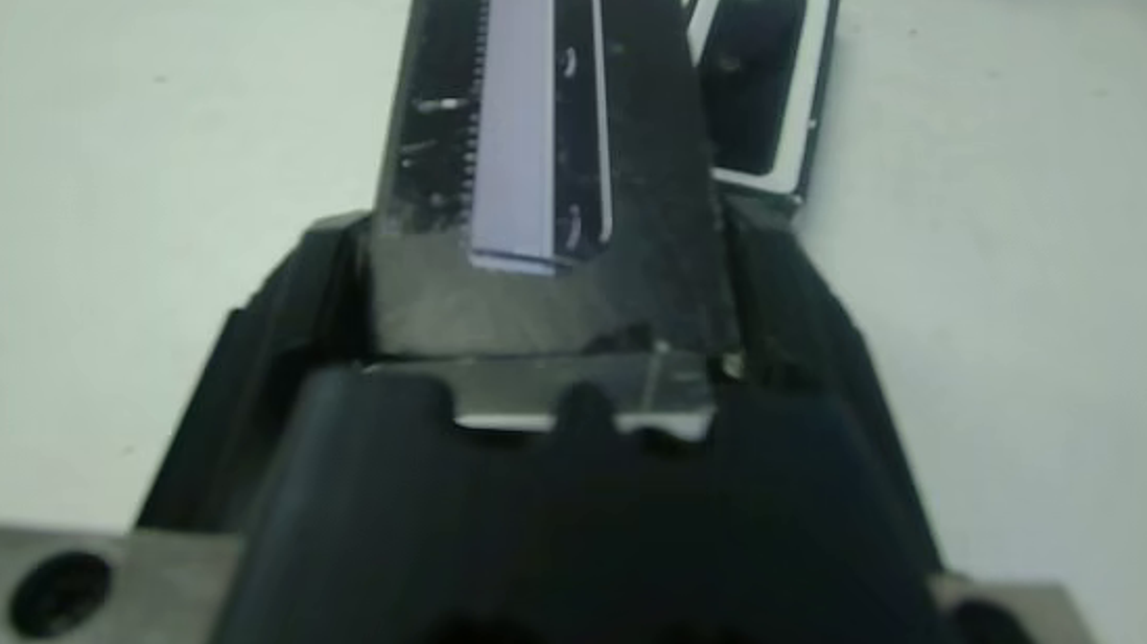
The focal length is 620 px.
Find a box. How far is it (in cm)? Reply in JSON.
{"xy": [546, 224], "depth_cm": 9.3}
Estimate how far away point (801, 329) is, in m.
0.08
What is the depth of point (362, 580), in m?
0.04
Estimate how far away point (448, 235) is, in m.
0.09
